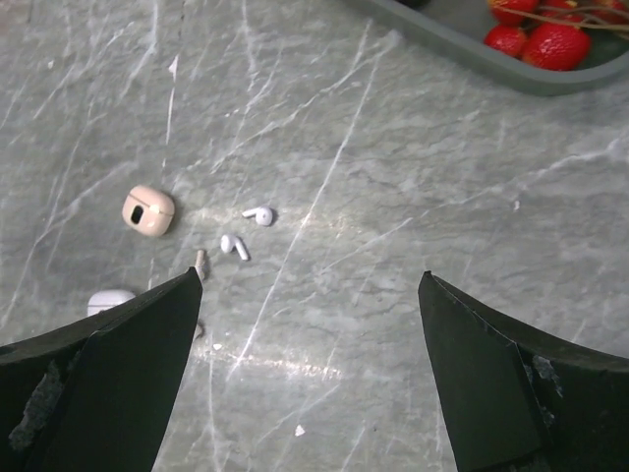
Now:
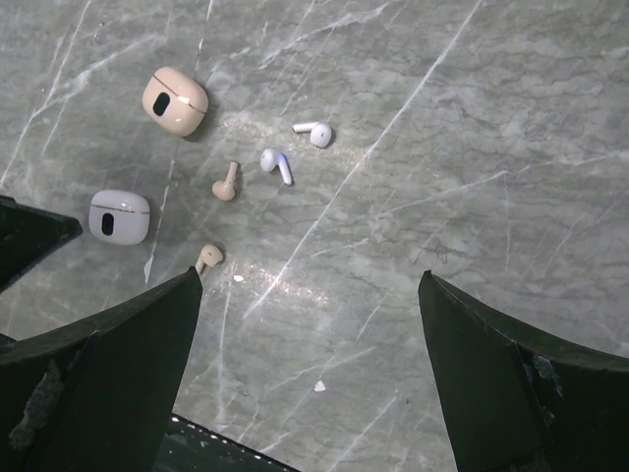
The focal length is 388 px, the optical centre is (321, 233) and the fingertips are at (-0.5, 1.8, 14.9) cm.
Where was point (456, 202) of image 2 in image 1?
[378, 249]
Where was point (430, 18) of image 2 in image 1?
[331, 115]
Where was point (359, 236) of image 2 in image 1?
[308, 292]
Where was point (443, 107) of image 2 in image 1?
[354, 178]
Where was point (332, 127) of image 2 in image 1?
[272, 208]
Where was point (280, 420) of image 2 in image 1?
[271, 470]
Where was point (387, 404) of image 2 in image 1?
[359, 435]
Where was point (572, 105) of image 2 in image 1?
[448, 159]
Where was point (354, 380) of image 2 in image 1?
[327, 418]
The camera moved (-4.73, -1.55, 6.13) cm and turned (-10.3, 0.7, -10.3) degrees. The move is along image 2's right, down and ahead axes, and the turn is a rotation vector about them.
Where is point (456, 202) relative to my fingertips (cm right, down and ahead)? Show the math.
Same point in image 1: (378, 249)
Lens distortion: small
With the camera's turn undone = (378, 249) rotated by (10.3, -0.7, 10.3) degrees = (376, 189)
Shift in x = 376 - 456 = -80 px
Pixels from centre = 376 - 321 = 55 px
Depth = (focal length · move right - pixels from centre · move ahead) / shift = (388 · (-4.73) - 55 · 6.13) / (-80) = (-1835.24 - 337.15) / (-80) = -2172.39 / (-80) = 27.2 cm
Right of the camera = (x - centre x) · depth / focal length = (456 - 321) · 27.2 / 388 = 9.5 cm
Down from the camera = (y - centre y) · depth / focal length = (202 - 233) · 27.2 / 388 = -2.2 cm
From the fingertips = (right, down, depth) - fingertips = (9.5, -2.2, 27.2) - (-0.5, 1.8, 14.9) = (10.0, -4.0, 12.3) cm
Between the fingers? no
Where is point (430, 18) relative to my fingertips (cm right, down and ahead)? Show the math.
Same point in image 1: (331, 115)
Lens distortion: small
With the camera's turn undone = (331, 115) rotated by (10.3, -0.7, 10.3) degrees = (356, 38)
Shift in x = 356 - 430 = -74 px
Pixels from centre = 356 - 321 = 35 px
Depth = (focal length · move right - pixels from centre · move ahead) / shift = (388 · (-4.73) - 35 · 6.13) / (-74) = (-1835.24 - 214.55) / (-74) = -2049.79 / (-74) = 27.7 cm
Right of the camera ≈ 7.9 cm
Down from the camera ≈ -15.5 cm
From the fingertips = (right, down, depth) - fingertips = (7.9, -15.5, 27.7) - (-0.5, 1.8, 14.9) = (8.4, -17.3, 12.8) cm
Between the fingers? no
